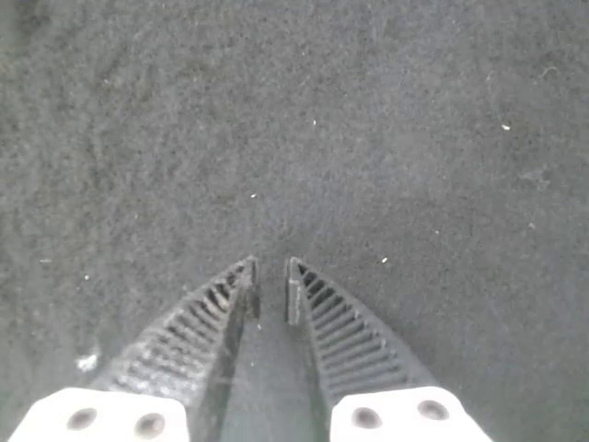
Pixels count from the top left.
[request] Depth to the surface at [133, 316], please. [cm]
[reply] 14.2 cm
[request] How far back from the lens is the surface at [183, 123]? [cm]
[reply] 15.4 cm
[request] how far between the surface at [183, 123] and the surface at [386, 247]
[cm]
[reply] 8.5 cm
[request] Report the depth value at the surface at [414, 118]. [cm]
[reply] 15.0 cm
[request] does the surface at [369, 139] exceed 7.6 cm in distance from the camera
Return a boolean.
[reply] True
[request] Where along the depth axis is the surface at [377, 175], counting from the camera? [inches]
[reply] 5.8 in
